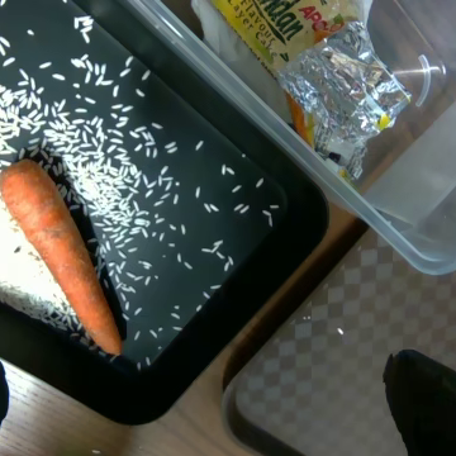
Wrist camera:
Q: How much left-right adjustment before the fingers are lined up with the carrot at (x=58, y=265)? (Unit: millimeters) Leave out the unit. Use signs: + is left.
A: +76
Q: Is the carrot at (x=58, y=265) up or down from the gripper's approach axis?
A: down
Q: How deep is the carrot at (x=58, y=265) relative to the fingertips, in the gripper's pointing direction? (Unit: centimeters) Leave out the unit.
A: 13.2
